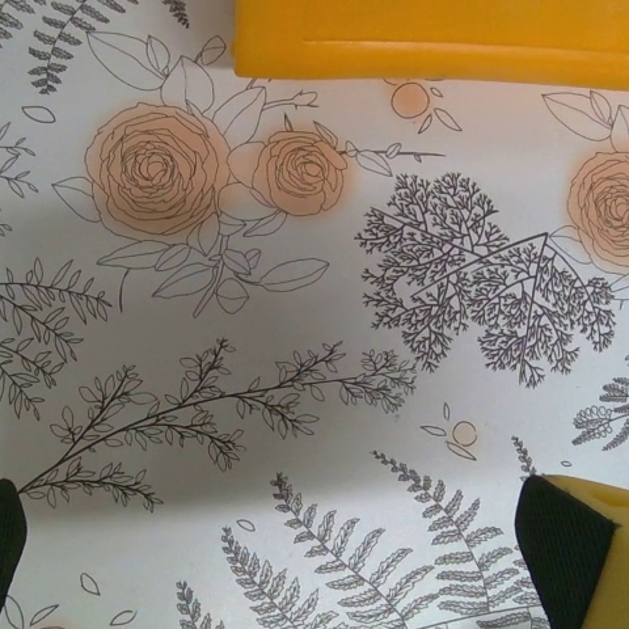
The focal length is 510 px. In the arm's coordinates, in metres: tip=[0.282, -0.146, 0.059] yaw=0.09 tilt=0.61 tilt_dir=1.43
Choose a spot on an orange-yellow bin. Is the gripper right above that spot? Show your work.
Orange-yellow bin: pixel (613, 45)
Spot straight below the gripper: (240, 464)
Error right in the picture ≈ 0.092 m
Error up in the picture ≈ 0.105 m
Picture right, in the arm's axes = (cos(yaw), sin(yaw)) = (cos(0.09), sin(0.09)) = (0.996, 0.090)
Picture up, in the arm's axes = (-sin(yaw), cos(yaw)) = (-0.090, 0.996)
Move = error right · picture right + error up · picture up = 0.092 · (0.996, 0.090) + 0.105 · (-0.090, 0.996) = (0.082, 0.113) m
Target = tip + move = (0.282, -0.146) + (0.082, 0.113) = (0.364, -0.033) m
Length of the move = √(0.082² + 0.113²) = 0.140 m
Lined up (within 0.02 m)? 0.140 ≥ 0.02, so no
